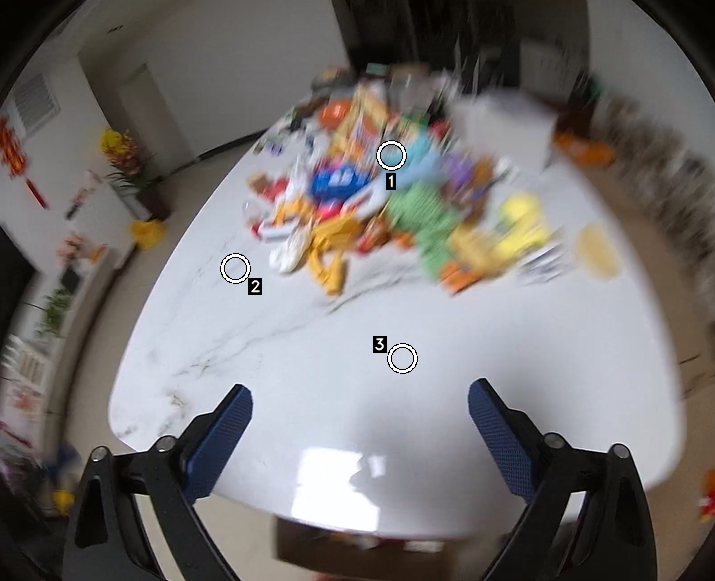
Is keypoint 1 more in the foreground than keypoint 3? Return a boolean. False
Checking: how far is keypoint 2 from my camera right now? 0.381 meters
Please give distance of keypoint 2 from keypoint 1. 0.267 meters
